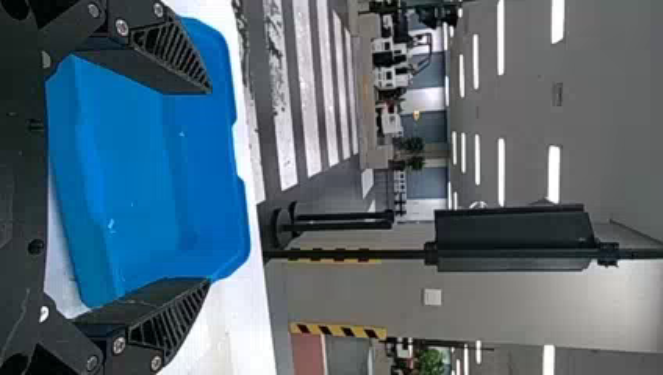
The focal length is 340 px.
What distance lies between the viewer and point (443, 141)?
11354 millimetres

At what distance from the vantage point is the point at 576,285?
7.444ft

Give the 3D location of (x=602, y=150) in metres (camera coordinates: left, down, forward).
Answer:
(-2.417, -0.318, 2.990)

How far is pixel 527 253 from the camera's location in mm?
1593

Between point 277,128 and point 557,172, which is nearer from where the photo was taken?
point 277,128

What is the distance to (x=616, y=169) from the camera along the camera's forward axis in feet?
9.167

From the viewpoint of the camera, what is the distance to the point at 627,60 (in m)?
2.647

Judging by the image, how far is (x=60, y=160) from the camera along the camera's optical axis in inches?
10.82

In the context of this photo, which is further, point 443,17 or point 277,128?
point 443,17

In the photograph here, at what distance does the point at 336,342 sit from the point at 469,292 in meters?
2.460

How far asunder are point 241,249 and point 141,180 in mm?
165

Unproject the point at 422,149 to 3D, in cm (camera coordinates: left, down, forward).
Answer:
(-310.1, -126.6, 1153.5)

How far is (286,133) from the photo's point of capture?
2.975 m

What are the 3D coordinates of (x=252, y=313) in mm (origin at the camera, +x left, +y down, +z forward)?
(154, 248, 656)

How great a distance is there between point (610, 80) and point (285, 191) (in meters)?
2.933

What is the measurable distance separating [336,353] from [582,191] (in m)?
3.358

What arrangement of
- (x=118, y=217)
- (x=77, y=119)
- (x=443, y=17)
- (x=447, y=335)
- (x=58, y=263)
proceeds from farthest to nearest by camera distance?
(x=443, y=17) → (x=447, y=335) → (x=118, y=217) → (x=58, y=263) → (x=77, y=119)

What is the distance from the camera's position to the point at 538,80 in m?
4.381

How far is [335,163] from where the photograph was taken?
15.422 feet

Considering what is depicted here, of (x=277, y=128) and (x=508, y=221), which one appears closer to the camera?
(x=508, y=221)

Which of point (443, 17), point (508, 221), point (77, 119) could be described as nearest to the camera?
point (77, 119)

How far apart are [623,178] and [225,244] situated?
132.45 inches

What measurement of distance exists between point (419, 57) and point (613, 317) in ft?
32.094
